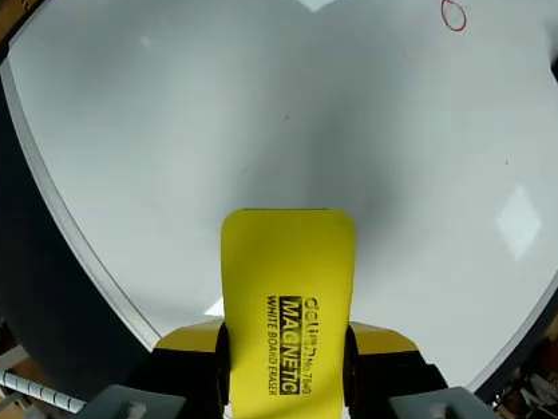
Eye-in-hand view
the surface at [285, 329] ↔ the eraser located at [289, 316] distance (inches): 0.2
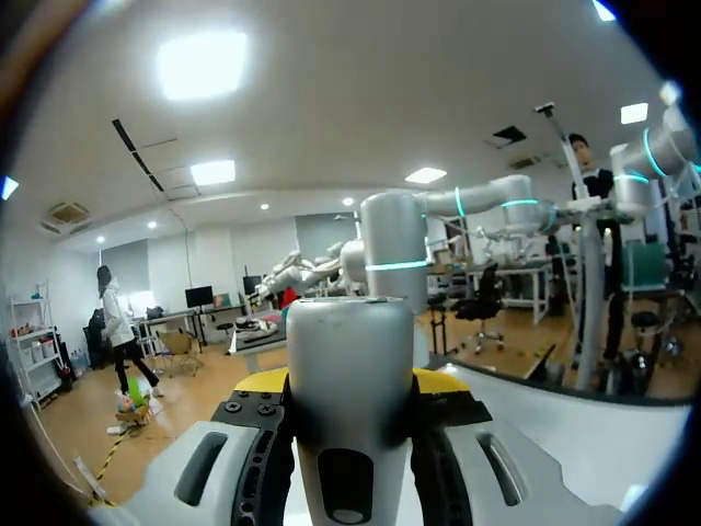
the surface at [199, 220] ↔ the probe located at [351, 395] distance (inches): 192.6
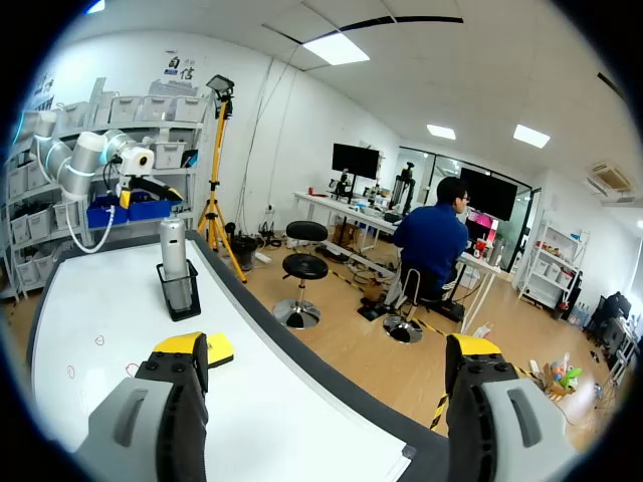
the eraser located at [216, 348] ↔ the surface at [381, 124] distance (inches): 207.6
